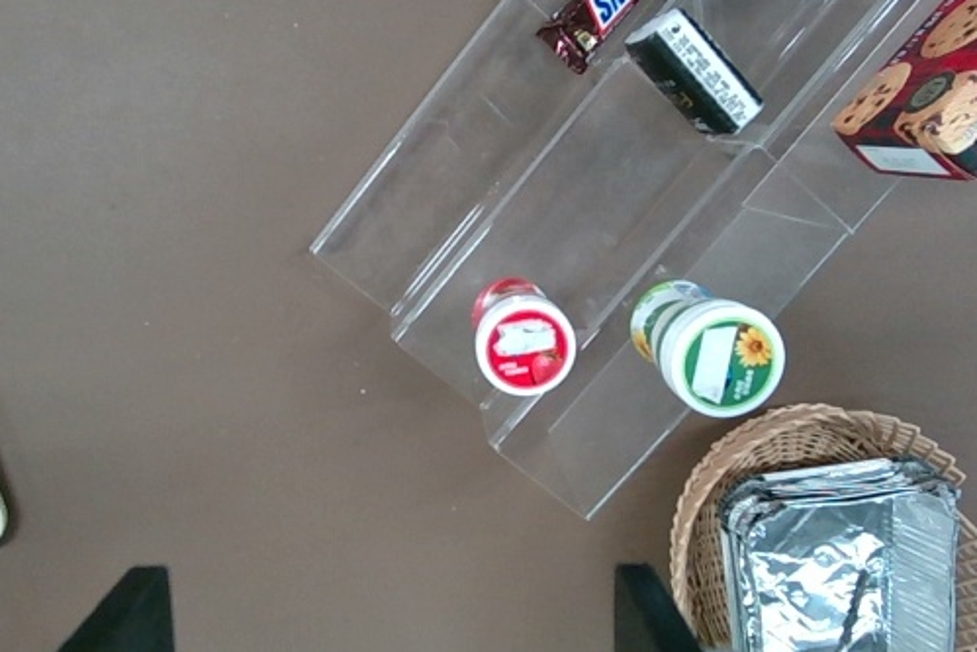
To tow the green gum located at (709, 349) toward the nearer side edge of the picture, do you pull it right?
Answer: Yes
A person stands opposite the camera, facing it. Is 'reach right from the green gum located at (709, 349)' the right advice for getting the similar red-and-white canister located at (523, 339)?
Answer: Yes
